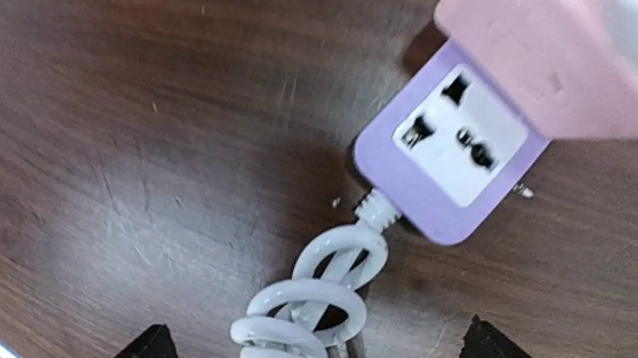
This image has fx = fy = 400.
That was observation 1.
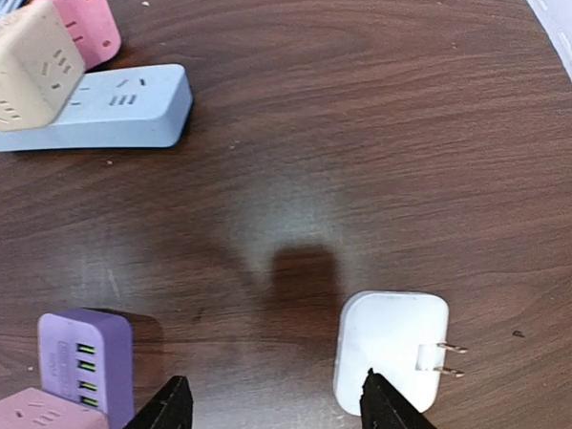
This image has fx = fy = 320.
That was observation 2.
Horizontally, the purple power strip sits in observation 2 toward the left.
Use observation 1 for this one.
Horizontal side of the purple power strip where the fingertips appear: left
